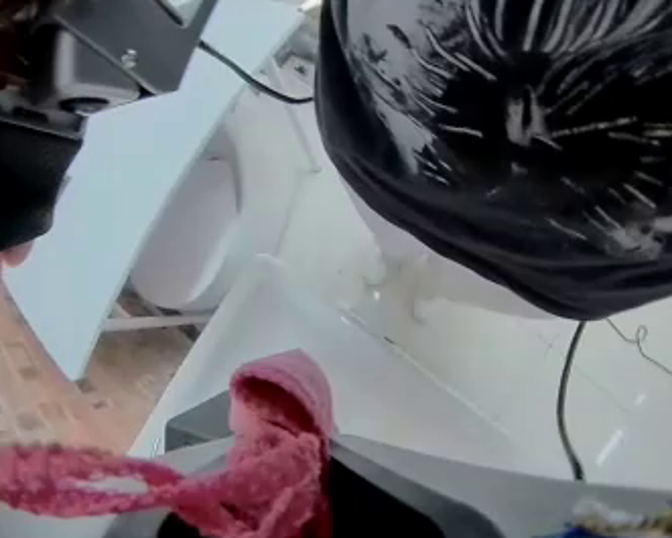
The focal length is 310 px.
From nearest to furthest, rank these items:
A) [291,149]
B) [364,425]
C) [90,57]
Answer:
[90,57], [364,425], [291,149]

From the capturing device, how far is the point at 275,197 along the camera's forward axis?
0.895 meters

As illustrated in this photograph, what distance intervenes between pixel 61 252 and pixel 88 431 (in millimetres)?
349

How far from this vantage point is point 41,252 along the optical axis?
1.524 ft

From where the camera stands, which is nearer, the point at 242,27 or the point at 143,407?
the point at 242,27

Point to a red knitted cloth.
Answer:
(271,482)

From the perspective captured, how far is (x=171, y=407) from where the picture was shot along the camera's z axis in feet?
1.159

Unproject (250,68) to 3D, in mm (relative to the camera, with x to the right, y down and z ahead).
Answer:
(-127, -308, 413)

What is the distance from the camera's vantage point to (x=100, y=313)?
16.88 inches

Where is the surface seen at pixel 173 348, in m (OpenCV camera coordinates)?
(-0.542, 0.263, 0.930)

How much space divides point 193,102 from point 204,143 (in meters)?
0.078

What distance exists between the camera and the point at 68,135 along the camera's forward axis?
3.53 inches

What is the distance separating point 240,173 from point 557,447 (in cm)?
126.5

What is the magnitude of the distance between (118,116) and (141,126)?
73mm

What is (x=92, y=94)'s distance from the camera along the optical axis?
7.0 centimetres

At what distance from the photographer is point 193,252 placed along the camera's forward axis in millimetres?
747

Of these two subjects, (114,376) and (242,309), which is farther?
(114,376)

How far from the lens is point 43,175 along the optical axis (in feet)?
0.287
